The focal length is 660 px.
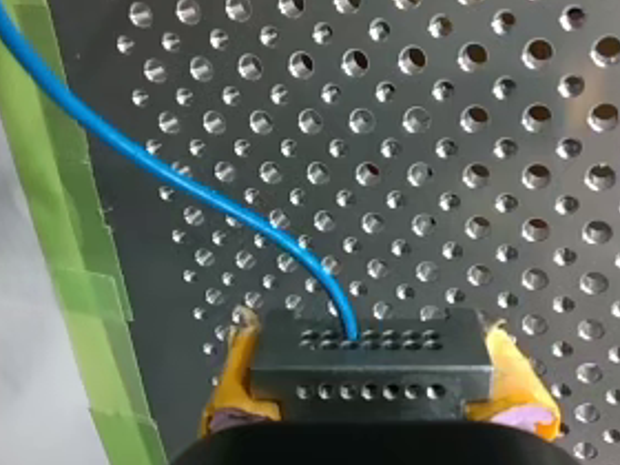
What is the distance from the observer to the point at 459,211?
0.24 meters

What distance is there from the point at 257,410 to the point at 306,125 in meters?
0.15

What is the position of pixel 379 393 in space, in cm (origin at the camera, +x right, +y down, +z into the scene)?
(1.2, 2.7, 11.0)

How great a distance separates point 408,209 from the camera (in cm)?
24.6

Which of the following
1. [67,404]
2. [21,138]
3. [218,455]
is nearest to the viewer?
[218,455]

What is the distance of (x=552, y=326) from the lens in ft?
0.81

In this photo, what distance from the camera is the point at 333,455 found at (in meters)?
0.08

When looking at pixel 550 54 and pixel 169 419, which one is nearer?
pixel 550 54

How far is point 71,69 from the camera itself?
27.5 cm

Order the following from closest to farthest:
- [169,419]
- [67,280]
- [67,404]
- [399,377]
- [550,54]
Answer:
[399,377]
[550,54]
[67,280]
[169,419]
[67,404]

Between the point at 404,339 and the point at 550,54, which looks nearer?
the point at 404,339

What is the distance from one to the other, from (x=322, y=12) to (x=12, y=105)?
0.15 m

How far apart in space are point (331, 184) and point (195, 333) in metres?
0.11

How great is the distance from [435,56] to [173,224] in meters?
0.14

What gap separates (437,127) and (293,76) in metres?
0.05

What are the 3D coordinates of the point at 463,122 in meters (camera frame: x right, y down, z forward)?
(0.052, -0.037, 0.224)

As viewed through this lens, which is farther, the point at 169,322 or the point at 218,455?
the point at 169,322

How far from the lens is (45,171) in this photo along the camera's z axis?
307 mm

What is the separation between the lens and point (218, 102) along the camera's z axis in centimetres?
25.7

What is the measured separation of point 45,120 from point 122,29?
61mm

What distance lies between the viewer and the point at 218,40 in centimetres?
24.7

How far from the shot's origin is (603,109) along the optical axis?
208mm

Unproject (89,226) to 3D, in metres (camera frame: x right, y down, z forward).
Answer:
(-0.100, -0.002, 0.313)
